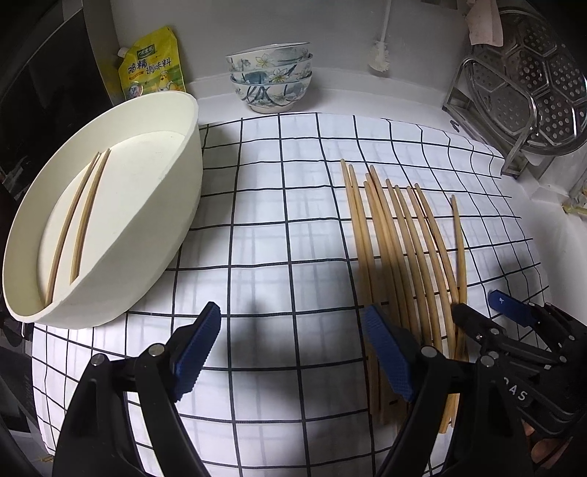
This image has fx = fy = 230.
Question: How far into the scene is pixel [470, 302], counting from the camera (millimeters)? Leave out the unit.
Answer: 156

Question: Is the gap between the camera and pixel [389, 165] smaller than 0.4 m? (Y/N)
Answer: Y.

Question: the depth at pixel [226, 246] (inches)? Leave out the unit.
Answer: 7.1

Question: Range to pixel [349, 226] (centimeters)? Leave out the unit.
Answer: 19.1

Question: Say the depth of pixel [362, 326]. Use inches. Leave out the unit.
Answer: 5.9

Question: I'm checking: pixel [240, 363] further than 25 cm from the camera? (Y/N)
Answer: N.

